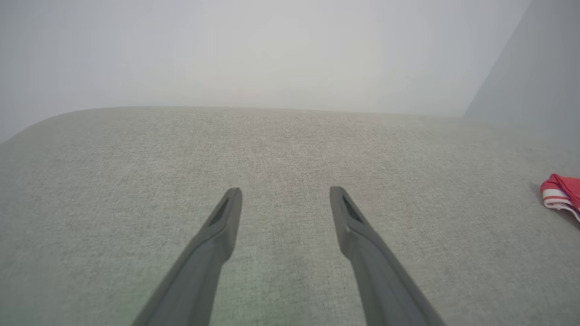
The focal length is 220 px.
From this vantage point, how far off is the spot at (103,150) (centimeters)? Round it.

24 centimeters

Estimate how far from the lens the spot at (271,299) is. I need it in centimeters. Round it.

13 centimeters

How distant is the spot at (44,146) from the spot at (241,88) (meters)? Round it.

0.37 meters

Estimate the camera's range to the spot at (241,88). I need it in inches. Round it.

21 inches

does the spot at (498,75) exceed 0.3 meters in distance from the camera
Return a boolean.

true

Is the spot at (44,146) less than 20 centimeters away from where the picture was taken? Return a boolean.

false

